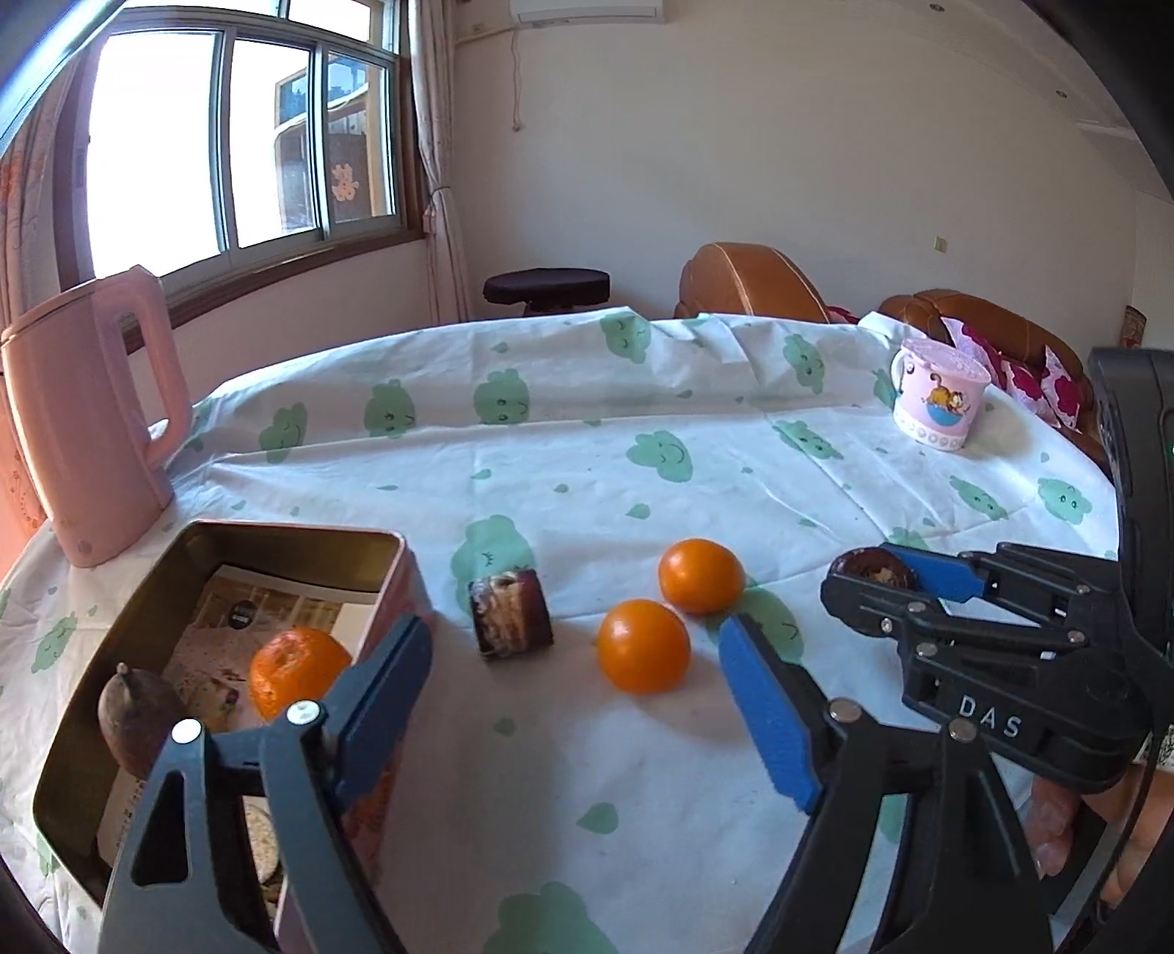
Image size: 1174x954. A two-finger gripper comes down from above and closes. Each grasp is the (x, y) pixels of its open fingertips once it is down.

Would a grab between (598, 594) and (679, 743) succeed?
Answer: Yes

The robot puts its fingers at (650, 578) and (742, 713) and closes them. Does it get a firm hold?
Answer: No

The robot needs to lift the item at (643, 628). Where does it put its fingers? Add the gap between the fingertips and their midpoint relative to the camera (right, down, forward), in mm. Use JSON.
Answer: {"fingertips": [[569, 648], [711, 671]], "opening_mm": 58, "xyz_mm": [26, 62, 168]}

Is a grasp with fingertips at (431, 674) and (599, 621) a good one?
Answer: No

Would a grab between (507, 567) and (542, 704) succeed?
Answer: Yes

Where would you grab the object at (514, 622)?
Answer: [[451, 642], [572, 616]]

